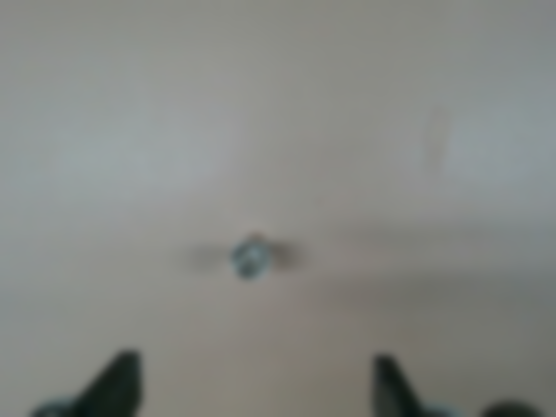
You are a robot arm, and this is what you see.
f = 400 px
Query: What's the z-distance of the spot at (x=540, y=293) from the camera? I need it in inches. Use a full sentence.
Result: The scene depth at the spot at (x=540, y=293) is 23.7 inches.
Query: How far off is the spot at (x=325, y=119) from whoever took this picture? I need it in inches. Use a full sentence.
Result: The distance from the camera to the spot at (x=325, y=119) is 23.2 inches.
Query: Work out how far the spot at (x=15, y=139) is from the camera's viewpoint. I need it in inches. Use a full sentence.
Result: The estimated depth of the spot at (x=15, y=139) from the camera is 23.4 inches.
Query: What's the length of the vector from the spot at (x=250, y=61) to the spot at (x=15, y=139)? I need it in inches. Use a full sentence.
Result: The direct distance between the spot at (x=250, y=61) and the spot at (x=15, y=139) works out to 14.5 inches.
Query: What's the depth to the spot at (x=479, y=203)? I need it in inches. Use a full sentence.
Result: The distance from the camera to the spot at (x=479, y=203) comes out to 23.4 inches.
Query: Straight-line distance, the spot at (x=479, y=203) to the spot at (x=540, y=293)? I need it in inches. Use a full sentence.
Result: Measured in 3D, the distance from the spot at (x=479, y=203) to the spot at (x=540, y=293) is 6.9 inches.
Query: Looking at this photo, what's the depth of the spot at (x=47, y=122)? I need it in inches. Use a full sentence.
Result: The picture puts the spot at (x=47, y=122) at a depth of 23.3 inches.
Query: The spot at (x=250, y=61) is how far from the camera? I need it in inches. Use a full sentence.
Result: The z-distance from the camera to the spot at (x=250, y=61) is 23.1 inches.
